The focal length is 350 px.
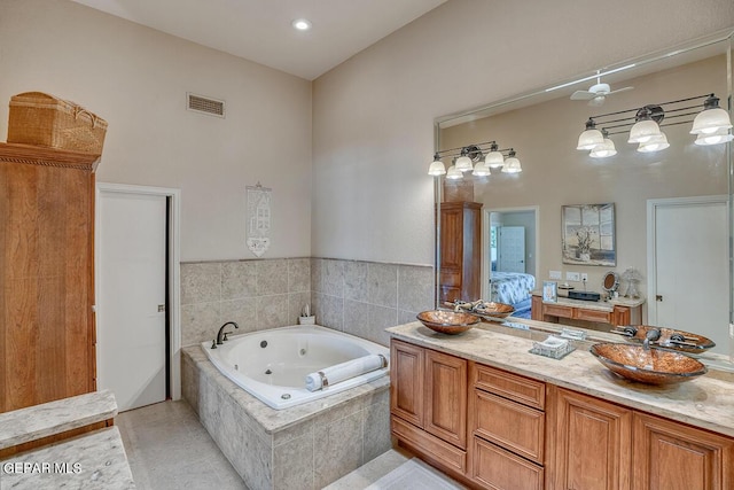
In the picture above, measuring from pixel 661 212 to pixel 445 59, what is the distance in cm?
197

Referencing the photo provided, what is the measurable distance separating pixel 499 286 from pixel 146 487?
2.74 m

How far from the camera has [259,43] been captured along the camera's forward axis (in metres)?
3.58

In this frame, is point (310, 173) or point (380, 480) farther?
point (310, 173)

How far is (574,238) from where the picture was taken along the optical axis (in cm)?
224

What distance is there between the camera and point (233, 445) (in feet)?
7.97

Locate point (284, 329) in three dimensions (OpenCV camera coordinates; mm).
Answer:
(-952, 985, 4059)

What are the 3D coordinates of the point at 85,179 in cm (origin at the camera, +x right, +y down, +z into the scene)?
(-165, -38, 204)

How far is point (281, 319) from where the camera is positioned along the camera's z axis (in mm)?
4195

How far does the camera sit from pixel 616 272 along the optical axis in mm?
2076

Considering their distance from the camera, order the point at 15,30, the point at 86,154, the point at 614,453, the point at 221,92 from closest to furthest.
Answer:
the point at 614,453 < the point at 86,154 < the point at 15,30 < the point at 221,92

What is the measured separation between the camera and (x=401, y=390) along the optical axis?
8.17 feet

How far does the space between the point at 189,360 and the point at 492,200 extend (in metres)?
3.04

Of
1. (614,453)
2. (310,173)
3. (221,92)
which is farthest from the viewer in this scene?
(310,173)

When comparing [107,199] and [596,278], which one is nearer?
[596,278]

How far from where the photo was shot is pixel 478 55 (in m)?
2.72

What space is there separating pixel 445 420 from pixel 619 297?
1282 millimetres

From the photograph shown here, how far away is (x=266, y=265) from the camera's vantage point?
407 cm

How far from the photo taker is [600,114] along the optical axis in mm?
2125

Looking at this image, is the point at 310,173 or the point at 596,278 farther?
the point at 310,173

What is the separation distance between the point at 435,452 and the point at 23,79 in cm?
413

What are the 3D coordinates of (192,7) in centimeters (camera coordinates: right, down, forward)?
(-151, -205, 301)

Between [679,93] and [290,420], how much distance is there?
2.83m
